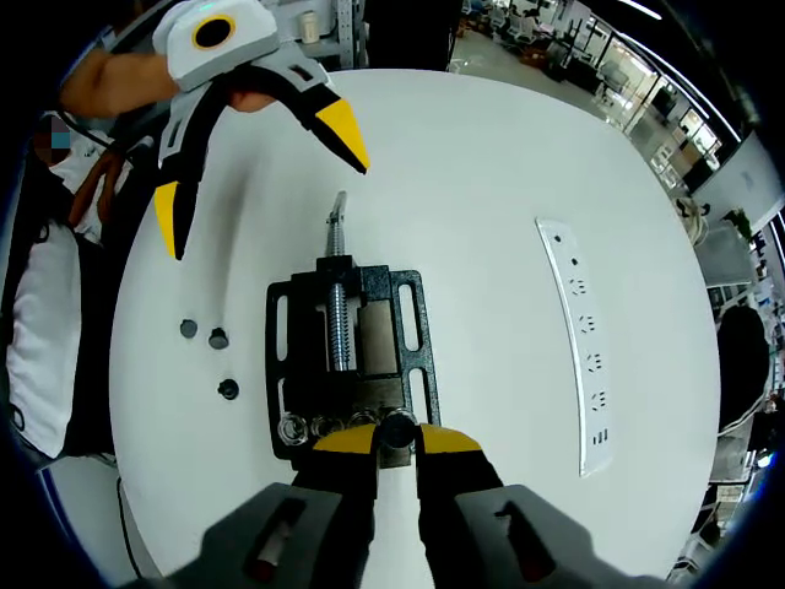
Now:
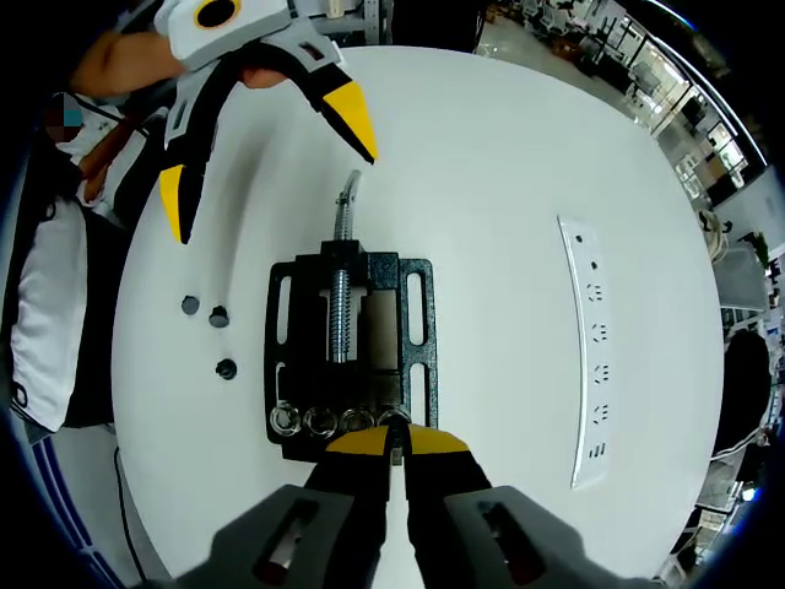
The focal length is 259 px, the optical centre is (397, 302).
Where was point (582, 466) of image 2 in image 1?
[587, 453]
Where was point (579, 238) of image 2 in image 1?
[558, 238]
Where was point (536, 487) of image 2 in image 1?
[544, 479]
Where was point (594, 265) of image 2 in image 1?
[574, 261]
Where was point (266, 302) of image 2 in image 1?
[264, 321]
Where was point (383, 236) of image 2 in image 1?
[371, 252]
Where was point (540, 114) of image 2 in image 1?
[512, 124]
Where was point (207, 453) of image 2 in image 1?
[213, 475]
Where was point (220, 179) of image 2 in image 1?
[210, 206]
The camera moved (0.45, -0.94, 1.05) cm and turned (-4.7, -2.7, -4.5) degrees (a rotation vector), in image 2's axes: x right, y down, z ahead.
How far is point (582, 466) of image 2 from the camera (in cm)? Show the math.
In image 1: (587, 453)
Lens distortion: too large to triangulate
Depth ≈ 17.3 cm
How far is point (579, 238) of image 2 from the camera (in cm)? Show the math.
In image 1: (558, 238)
Lens distortion: too large to triangulate
Depth ≈ 23.1 cm
